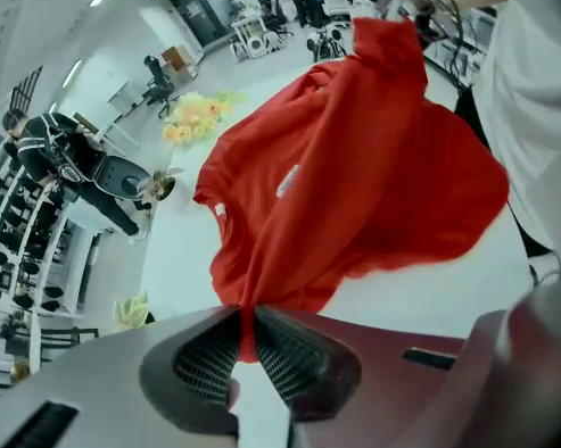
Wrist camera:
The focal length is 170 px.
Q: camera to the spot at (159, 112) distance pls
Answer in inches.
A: 108.8 in
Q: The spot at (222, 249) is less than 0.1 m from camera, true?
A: No
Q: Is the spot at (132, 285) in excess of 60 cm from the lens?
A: Yes
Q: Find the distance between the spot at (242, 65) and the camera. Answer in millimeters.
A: 2648 mm
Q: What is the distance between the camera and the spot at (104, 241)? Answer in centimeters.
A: 162.3 cm
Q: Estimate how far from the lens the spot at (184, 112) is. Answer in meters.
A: 0.327 m
